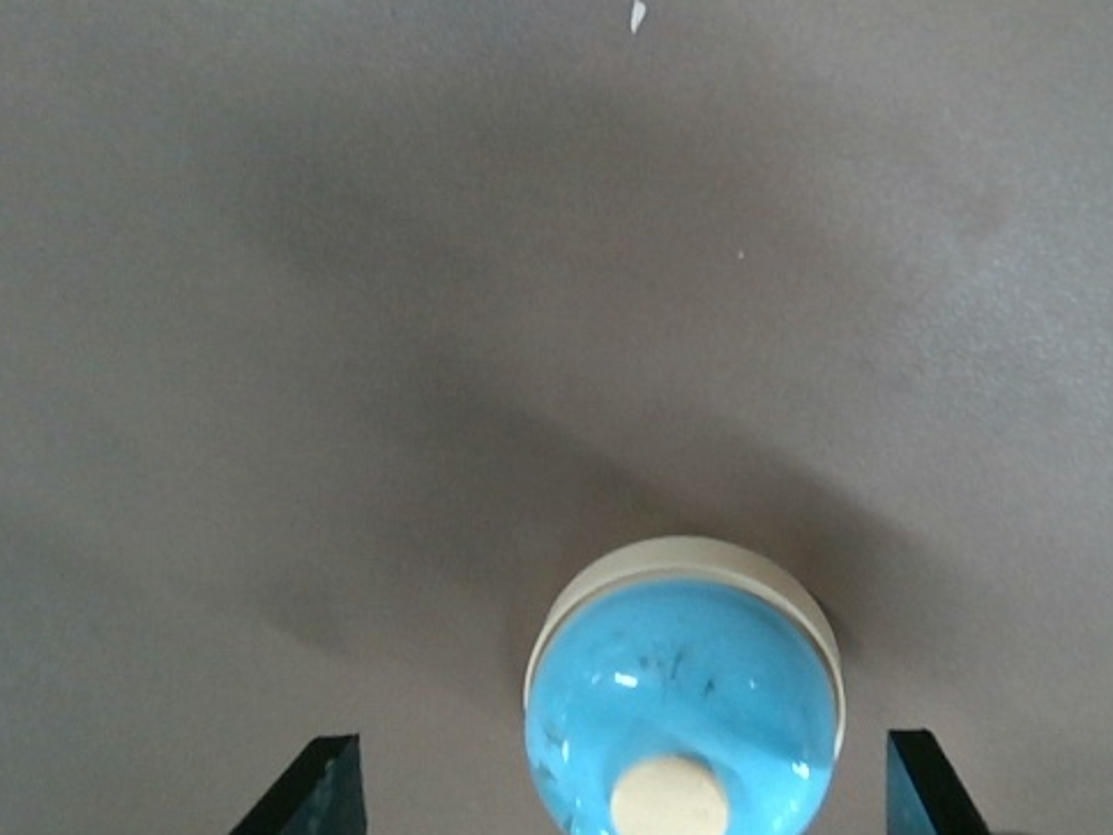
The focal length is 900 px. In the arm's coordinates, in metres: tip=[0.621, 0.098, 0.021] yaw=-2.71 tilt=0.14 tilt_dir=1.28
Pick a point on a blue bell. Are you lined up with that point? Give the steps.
Blue bell: at (680, 743)
Where the gripper would land: (624, 748)
Error right in the image ~ 0.013 m
Error up in the image ~ 0.011 m
Image right, in the arm's axes = (cos(yaw), sin(yaw)) = (cos(-2.71), sin(-2.71)) = (-0.908, -0.418)
Image up, in the arm's axes = (-sin(yaw), cos(yaw)) = (0.418, -0.908)
Move = error right * image right + error up * image up = 0.013 * (-0.908, -0.418) + 0.011 * (0.418, -0.908) = (-0.007, -0.015) m
Target = tip + move = (0.621, 0.098) + (-0.007, -0.015) = (0.614, 0.083) m
Length of the move = sqrt((-0.007)**2 + (-0.015)**2) = 0.017 m
Lined up (within 0.02 m)? 0.017 < 0.02, so yes
